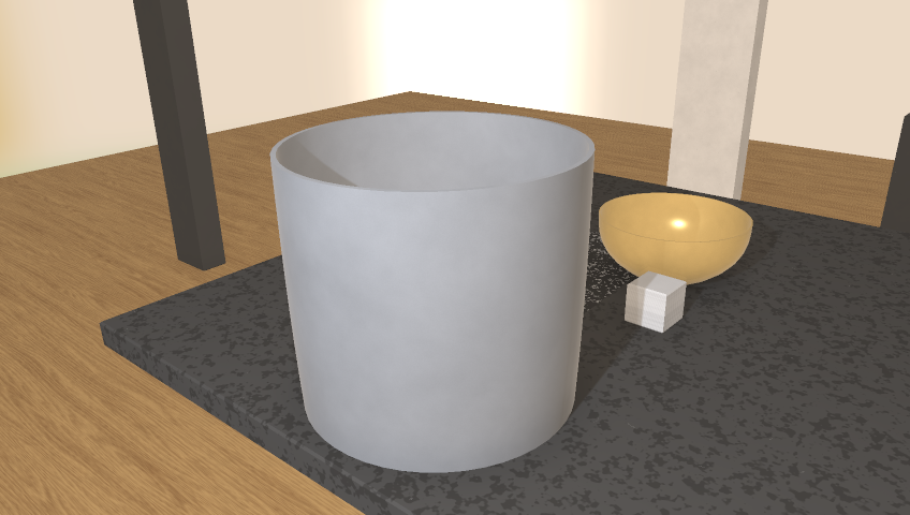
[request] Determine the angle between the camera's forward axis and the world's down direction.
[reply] roughly 67°
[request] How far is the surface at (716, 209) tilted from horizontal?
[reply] roughly 86°
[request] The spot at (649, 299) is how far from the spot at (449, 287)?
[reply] roughly 32 cm
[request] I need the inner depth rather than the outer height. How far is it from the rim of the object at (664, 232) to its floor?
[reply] roughly 7 cm
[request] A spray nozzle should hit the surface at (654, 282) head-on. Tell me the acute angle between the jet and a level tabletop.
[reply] roughly 90°
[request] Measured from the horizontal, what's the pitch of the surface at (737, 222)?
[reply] roughly 83°
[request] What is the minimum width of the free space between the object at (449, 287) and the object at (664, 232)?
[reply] roughly 15 cm
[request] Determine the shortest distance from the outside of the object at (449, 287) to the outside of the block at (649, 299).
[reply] roughly 10 cm
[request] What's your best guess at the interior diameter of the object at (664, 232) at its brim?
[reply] roughly 16 cm
